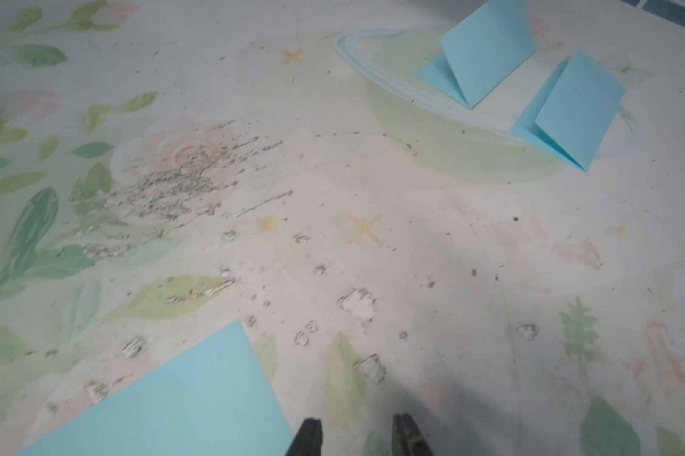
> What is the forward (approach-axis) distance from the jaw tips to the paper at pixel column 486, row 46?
The paper at pixel column 486, row 46: 0.239 metres.
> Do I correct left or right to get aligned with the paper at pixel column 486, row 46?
Right, I think.
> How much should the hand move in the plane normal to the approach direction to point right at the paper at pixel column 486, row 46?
It's 0.116 metres right and 0.134 metres up.
